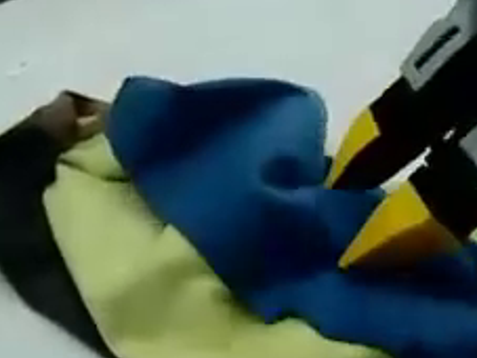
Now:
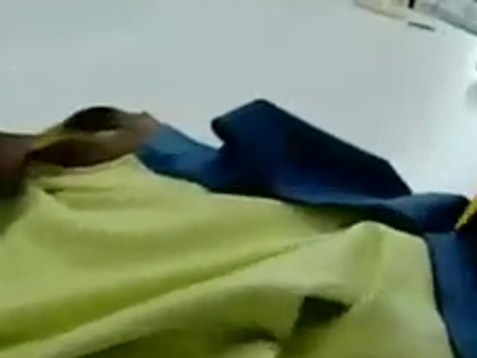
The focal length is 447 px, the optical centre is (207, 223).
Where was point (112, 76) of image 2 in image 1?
[138, 57]
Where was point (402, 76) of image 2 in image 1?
[429, 5]
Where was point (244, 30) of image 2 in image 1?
out of view
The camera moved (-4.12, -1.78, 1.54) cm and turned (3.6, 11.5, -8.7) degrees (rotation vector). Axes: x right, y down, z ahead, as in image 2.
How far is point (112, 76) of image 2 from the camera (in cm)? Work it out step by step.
In image 1: (138, 57)
Lens distortion: too large to triangulate
Depth by eye ~ 41.6 cm
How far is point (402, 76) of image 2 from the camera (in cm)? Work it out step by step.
In image 1: (429, 5)
Lens distortion: too large to triangulate
Depth by eye ~ 60.3 cm
